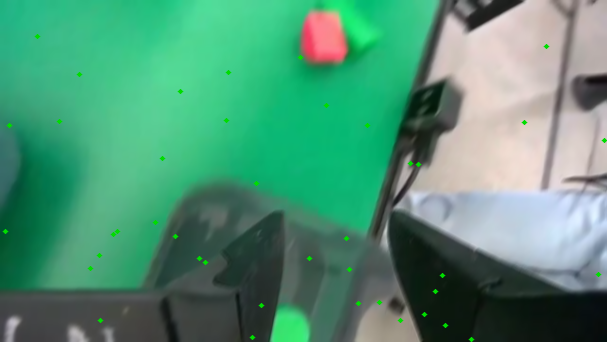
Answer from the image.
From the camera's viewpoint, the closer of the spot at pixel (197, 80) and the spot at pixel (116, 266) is the spot at pixel (116, 266).
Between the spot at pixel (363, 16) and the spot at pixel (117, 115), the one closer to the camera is the spot at pixel (117, 115).
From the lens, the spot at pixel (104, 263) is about 19.8 centimeters away.
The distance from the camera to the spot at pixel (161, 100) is 22.3 centimeters.
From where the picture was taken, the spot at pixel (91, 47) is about 20.8 centimeters away.
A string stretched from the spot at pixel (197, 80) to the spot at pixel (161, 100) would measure 3.1 centimeters.
